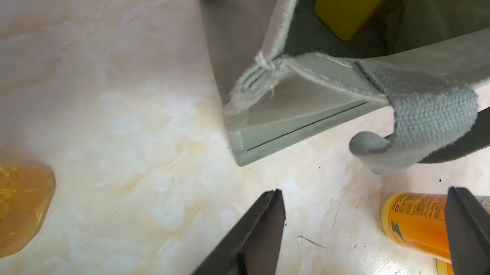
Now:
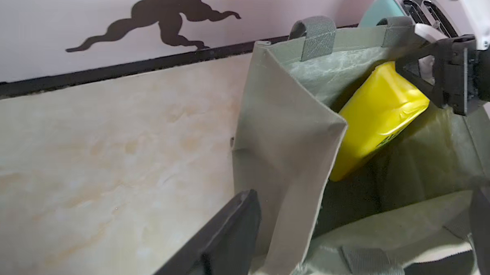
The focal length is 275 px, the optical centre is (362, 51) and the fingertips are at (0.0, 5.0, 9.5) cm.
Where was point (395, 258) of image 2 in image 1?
[456, 79]
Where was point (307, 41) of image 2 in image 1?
out of view
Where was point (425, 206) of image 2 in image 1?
[472, 37]
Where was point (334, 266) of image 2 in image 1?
[349, 80]
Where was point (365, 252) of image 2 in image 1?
[399, 73]
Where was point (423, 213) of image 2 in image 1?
[472, 42]
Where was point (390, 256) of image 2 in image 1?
[444, 79]
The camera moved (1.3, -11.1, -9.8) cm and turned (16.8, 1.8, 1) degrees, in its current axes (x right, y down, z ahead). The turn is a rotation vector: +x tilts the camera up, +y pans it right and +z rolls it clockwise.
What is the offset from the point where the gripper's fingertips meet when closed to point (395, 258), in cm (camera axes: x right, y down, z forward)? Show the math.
In image 1: (456, 79)
Lens distortion: small, but non-square pixels can throw off triangulation
Depth ≈ 22.1 cm
Right of the camera ≈ 2.7 cm
Down from the camera ≈ 15.7 cm
From the fingertips = (right, down, depth) - fingertips = (2.7, 15.7, 22.1) - (0.0, 5.0, 9.5) = (2.7, 10.7, 12.6) cm
Between the fingers? no
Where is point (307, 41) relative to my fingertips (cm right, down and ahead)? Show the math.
In image 1: out of view, so can't triangulate
Depth ≈ 27.7 cm
Right of the camera = (x - centre x) · depth / focal length = (307 - 362) · 27.7 / 275 = -5.5 cm
Down from the camera = (y - centre y) · depth / focal length = (41 - 51) · 27.7 / 275 = -1.0 cm
From the fingertips = (right, down, depth) - fingertips = (-5.5, -1.0, 27.7) - (0.0, 5.0, 9.5) = (-5.5, -6.0, 18.2) cm
Between the fingers? no
